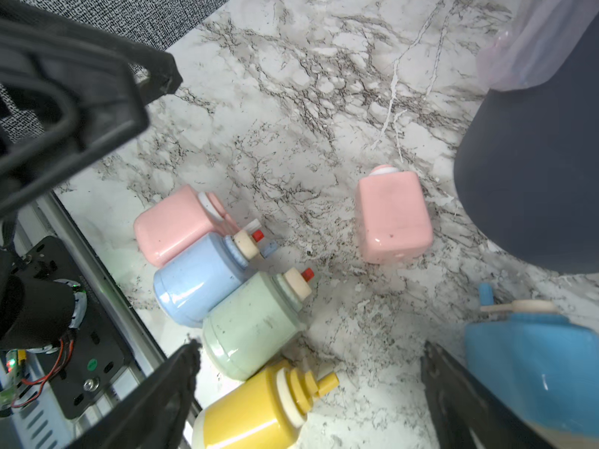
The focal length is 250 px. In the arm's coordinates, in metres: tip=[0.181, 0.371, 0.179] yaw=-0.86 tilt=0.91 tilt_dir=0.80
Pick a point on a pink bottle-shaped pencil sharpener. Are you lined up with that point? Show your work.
Pink bottle-shaped pencil sharpener: pixel (191, 214)
Spot straight below the gripper: (330, 352)
Error right in the image: about -0.119 m
Error up in the image: about 0.104 m
Image right, in the arm's axes = (cos(yaw), sin(yaw)) = (cos(-0.86), sin(-0.86)) = (0.652, -0.758)
Image up, in the arm's axes = (-sin(yaw), cos(yaw)) = (0.758, 0.652)
Move = error right * image right + error up * image up = -0.119 * (0.652, -0.758) + 0.104 * (0.758, 0.652) = (0.001, 0.158) m
Target = tip + move = (0.181, 0.371) + (0.001, 0.158) = (0.182, 0.529) m
Length of the move = sqrt(0.001^2 + 0.158^2) = 0.158 m
Lined up (within 0.02 m)? 0.158 >= 0.02, so no
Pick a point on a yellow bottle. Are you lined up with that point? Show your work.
Yellow bottle: pixel (258, 417)
Spot straight below the gripper: (330, 352)
Error right in the image: about -0.042 m
Error up in the image: about -0.034 m
Image right, in the arm's axes = (cos(yaw), sin(yaw)) = (cos(-0.86), sin(-0.86)) = (0.652, -0.758)
Image up, in the arm's axes = (-sin(yaw), cos(yaw)) = (0.758, 0.652)
Move = error right * image right + error up * image up = -0.042 * (0.652, -0.758) + (-0.034) * (0.758, 0.652) = (-0.053, 0.010) m
Target = tip + move = (0.181, 0.371) + (-0.053, 0.010) = (0.128, 0.381) m
Length of the move = sqrt((-0.053)^2 + 0.010^2) = 0.054 m
Lined up (within 0.02 m)? 0.054 >= 0.02, so no
